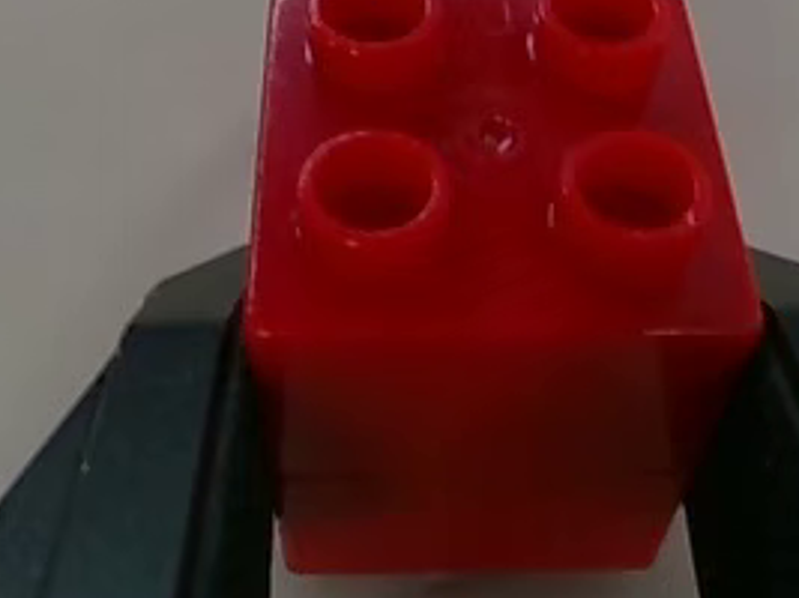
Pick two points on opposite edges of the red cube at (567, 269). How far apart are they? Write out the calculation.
True size ≈ 3.1 cm
Opposite edges: (249, 269), (749, 269)
Size in the image = 749 − 249 = 500 px
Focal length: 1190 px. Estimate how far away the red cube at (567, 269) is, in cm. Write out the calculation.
Depth = focal length × true size / size in the image = 1190 × 3.1 / 500 = 7.4 cm
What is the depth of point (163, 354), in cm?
7.0
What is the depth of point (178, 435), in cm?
6.5
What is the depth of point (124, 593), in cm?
5.9
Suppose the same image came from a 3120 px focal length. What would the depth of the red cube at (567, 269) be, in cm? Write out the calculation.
Depth = focal length × true size / size in the image = 3120 × 3.1 / 500 = 19.3 cm
